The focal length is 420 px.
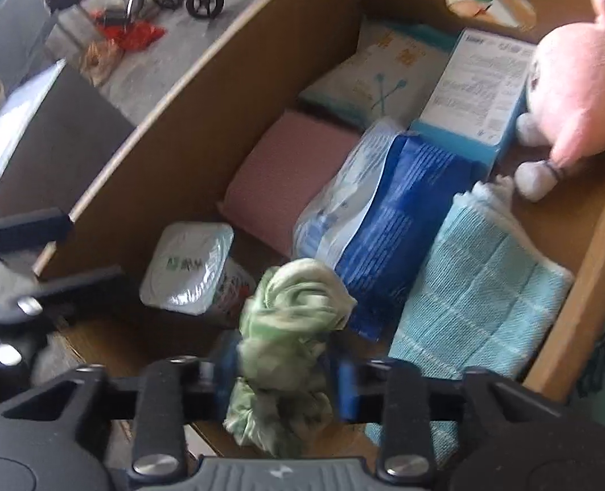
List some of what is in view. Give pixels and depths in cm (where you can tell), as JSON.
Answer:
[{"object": "folded teal towel", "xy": [474, 292]}, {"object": "cardboard box", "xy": [184, 121], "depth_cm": 29.1}, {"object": "pink plush rabbit", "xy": [571, 76], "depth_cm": 21.1}, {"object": "white wipes pack", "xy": [190, 267]}, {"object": "blue-and-white soft pack", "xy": [383, 212], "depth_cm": 25.1}, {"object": "crumpled green cloth", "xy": [287, 343], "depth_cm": 11.9}]

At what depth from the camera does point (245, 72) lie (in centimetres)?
31.3

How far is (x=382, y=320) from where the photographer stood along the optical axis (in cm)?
25.1

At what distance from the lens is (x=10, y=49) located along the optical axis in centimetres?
184.3

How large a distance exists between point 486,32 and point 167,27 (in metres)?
2.005

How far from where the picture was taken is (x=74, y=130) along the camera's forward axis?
120.2 cm

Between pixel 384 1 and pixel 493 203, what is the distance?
0.247 meters

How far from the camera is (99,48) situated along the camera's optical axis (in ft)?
6.744

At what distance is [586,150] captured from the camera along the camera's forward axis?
207mm

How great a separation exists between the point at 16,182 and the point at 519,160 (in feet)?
4.009

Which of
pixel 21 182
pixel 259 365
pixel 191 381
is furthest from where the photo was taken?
pixel 21 182

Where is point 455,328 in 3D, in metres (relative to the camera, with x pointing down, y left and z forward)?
(0.045, -0.084, 0.220)

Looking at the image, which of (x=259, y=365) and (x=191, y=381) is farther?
(x=259, y=365)

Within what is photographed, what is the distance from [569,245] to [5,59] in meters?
2.695

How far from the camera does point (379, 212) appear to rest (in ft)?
0.827

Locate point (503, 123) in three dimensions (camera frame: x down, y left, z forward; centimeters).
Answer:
(-8.6, -14.4, 27.2)

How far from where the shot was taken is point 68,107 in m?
1.165
